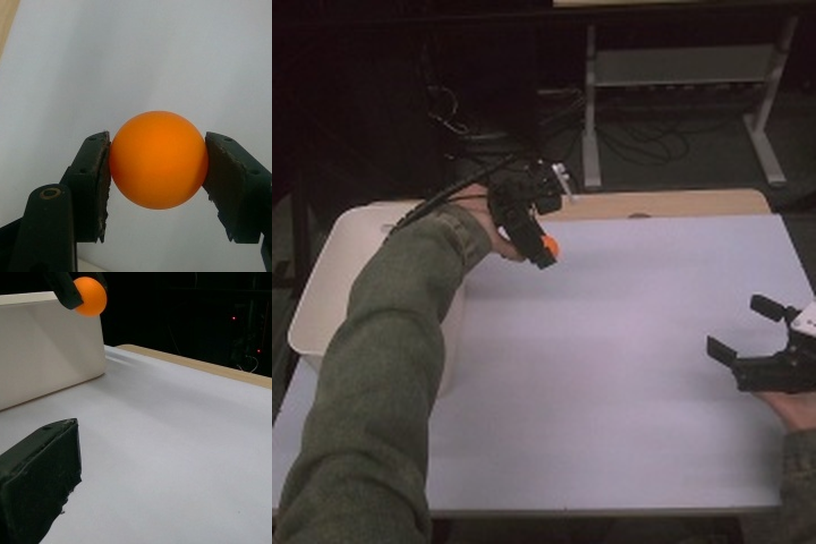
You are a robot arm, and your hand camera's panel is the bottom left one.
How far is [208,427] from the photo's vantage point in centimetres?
30.6

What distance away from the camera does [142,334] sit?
1.55 meters

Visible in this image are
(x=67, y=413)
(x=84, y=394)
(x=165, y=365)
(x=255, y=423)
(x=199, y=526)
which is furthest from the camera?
(x=165, y=365)

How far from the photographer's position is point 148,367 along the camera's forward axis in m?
0.53

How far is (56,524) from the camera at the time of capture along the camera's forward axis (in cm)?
21.4

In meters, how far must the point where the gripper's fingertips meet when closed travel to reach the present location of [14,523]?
0.08

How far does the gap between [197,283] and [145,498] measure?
1.55 meters

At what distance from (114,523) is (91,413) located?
0.647 ft

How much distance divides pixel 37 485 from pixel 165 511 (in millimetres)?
165

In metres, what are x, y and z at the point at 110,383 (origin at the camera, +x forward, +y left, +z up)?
(0.472, 0.045, 0.045)

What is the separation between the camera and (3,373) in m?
0.39

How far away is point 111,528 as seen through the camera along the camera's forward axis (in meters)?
0.20

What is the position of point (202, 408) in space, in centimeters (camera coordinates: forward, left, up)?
(35.2, -9.7, -0.1)

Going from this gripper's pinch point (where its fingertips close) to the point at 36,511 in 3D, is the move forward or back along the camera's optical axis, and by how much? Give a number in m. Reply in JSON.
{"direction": "back", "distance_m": 0.042}

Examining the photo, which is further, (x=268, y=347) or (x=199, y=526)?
(x=268, y=347)

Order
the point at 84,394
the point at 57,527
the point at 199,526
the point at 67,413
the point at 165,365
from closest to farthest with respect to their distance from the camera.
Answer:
the point at 199,526 → the point at 57,527 → the point at 67,413 → the point at 84,394 → the point at 165,365

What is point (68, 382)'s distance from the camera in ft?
1.51

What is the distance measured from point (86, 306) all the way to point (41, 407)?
201mm

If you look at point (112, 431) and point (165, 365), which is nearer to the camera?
point (112, 431)

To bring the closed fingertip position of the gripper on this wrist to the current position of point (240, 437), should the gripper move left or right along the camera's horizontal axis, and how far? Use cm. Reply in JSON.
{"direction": "right", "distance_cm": 9.9}

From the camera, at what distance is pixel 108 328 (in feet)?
4.68

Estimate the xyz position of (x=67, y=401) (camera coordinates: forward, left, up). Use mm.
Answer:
(422, 109, 10)

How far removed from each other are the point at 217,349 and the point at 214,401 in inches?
57.46

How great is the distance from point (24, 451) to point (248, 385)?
0.40m

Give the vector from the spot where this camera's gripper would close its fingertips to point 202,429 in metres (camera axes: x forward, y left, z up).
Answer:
(0.197, -0.058, -0.020)

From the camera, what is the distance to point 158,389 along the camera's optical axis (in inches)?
16.77

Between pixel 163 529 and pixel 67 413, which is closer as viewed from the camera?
pixel 163 529
